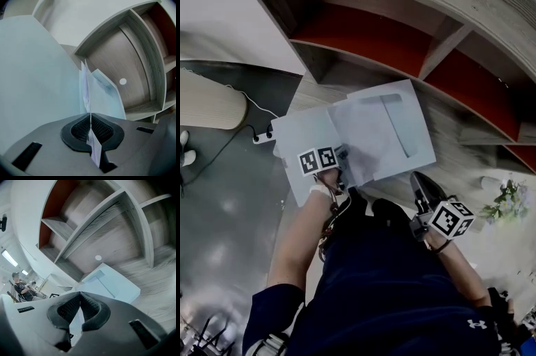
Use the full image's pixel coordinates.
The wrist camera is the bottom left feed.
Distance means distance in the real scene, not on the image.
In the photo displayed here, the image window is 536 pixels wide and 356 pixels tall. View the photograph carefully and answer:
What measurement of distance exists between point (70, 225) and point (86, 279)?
0.42m

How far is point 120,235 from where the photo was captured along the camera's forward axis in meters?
0.24

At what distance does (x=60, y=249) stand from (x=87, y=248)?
287mm

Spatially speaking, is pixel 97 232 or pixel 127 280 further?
pixel 97 232

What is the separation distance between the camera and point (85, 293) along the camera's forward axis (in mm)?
102

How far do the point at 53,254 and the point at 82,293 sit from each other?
0.51m

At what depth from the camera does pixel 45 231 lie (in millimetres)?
249

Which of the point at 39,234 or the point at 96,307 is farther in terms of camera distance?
the point at 39,234

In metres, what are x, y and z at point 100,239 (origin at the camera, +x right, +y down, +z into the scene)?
(0.081, -0.173, 0.292)

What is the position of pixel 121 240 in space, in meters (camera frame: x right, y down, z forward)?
(0.195, -0.155, 0.259)

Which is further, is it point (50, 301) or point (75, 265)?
point (75, 265)

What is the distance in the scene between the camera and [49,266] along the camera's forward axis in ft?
2.94

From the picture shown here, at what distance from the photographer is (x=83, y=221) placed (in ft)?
0.48

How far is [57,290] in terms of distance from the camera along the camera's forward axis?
91.6 centimetres

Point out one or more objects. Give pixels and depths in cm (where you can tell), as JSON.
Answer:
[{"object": "folder", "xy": [112, 283], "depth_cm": 26.6}, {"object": "person", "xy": [22, 287]}]

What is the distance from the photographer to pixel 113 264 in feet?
1.30

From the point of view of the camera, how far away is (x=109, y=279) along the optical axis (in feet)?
0.97

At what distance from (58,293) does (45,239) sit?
3.274 feet
